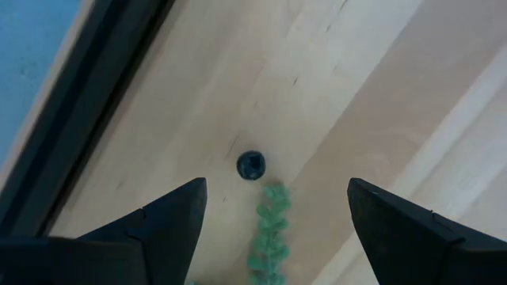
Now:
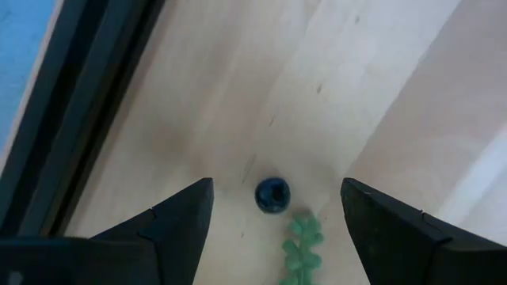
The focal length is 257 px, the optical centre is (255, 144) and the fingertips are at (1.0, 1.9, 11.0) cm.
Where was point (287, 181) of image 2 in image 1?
[263, 154]
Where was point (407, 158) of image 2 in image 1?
[365, 142]
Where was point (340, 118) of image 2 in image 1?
[311, 105]
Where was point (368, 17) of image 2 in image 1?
[338, 27]
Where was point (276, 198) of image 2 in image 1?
[253, 166]
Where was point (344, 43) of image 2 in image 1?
[318, 46]
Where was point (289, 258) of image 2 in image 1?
[262, 221]
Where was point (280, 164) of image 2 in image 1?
[259, 139]
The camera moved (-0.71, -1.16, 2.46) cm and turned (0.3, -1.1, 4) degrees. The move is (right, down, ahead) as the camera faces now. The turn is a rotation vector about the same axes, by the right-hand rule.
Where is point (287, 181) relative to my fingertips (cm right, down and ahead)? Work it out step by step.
Same point in image 1: (263, 154)
Lens distortion: small
With the camera's turn undone = (263, 154) rotated by (-0.3, 1.1, -4) degrees = (269, 155)
Shift in y = 155 - 181 = -26 px
Pixels from centre = 155 - 144 = 11 px
Depth = (focal length * move down - pixels from centre * move ahead) / shift = (257 * (-1.16) - 11 * 2.46) / (-26) = (-298.12 - 27.06) / (-26) = -325.18 / (-26) = 12.5 cm
Right of the camera = (x - centre x) * depth / focal length = (287 - 255) * 12.5 / 257 = 1.6 cm
Down from the camera = (y - centre y) * depth / focal length = (181 - 144) * 12.5 / 257 = 1.8 cm
Offset = (right, down, depth) - fingertips = (1.6, 1.8, 12.5) - (1.0, 1.9, 11.0) = (0.6, -0.1, 1.5) cm
Is that point where the fingertips would close? maybe
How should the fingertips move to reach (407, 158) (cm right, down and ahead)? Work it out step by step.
Same point in image 1: (365, 142)
Lens distortion: small
With the camera's turn undone = (365, 142) rotated by (-0.3, 1.1, -4) degrees = (371, 135)
Shift in x = 371 - 407 = -36 px
Pixels from centre = 371 - 255 = 116 px
Depth = (focal length * move right - pixels from centre * move ahead) / shift = (257 * (-0.71) - 116 * 2.46) / (-36) = (-182.47 - 285.36) / (-36) = -467.83 / (-36) = 13.0 cm
Right of the camera = (x - centre x) * depth / focal length = (407 - 255) * 13.0 / 257 = 7.7 cm
Down from the camera = (y - centre y) * depth / focal length = (158 - 144) * 13.0 / 257 = 0.7 cm
Offset = (right, down, depth) - fingertips = (7.7, 0.7, 13.0) - (1.0, 1.9, 11.0) = (6.7, -1.2, 2.0) cm
Is that point where the fingertips would close? no
